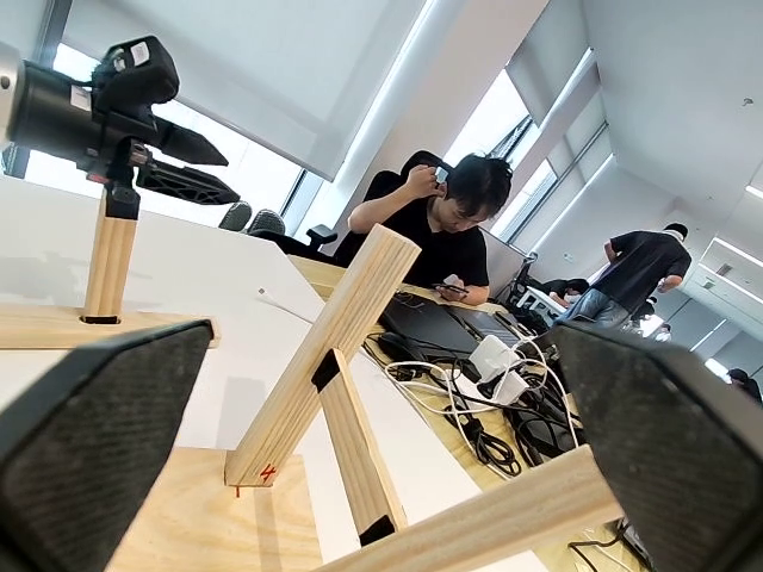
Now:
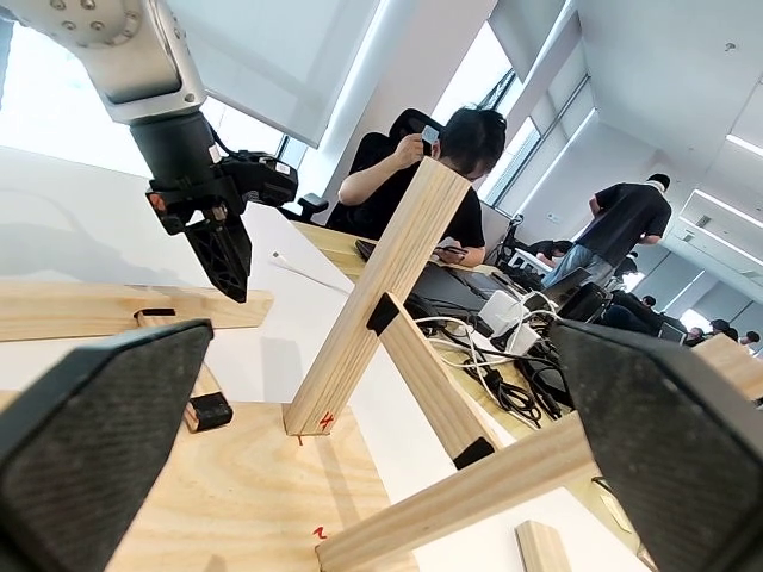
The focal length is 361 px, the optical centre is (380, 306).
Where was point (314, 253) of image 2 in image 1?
[305, 288]
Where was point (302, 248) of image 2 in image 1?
[292, 283]
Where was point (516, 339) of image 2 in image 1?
[503, 386]
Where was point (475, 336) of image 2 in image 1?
[460, 381]
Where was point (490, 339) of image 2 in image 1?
[477, 384]
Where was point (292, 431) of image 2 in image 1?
[230, 482]
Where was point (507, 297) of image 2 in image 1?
[498, 342]
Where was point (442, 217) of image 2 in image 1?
[391, 280]
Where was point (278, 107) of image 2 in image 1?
[298, 143]
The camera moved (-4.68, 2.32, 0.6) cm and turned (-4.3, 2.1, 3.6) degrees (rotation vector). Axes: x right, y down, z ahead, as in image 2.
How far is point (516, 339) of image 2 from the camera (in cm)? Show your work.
Match in image 1: (503, 386)
Lens distortion: small
With the camera's turn undone = (503, 386) rotated by (4.3, -2.1, -3.6) degrees = (491, 350)
Shift in x = 491 − 516 = -25 px
Pixels from centre = 491 − 380 = 111 px
Depth = (focal length × move right − pixels from centre × move ahead) ÷ shift = (361 × (-4.68) − 111 × 0.6) ÷ (-25) = (-1689.48 − 66.6) ÷ (-25) = -1756.08 ÷ (-25) = 70.2 cm
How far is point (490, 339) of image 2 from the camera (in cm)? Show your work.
Match in image 1: (477, 384)
Lens distortion: small
With the camera's turn undone = (477, 384) rotated by (4.3, -2.1, -3.6) degrees = (466, 350)
Shift in x = 466 − 490 = -24 px
Pixels from centre = 466 − 380 = 86 px
Depth = (focal length × move right − pixels from centre × move ahead) ÷ shift = (361 × (-4.68) − 86 × 0.6) ÷ (-24) = (-1689.48 − 51.6) ÷ (-24) = -1741.08 ÷ (-24) = 72.5 cm
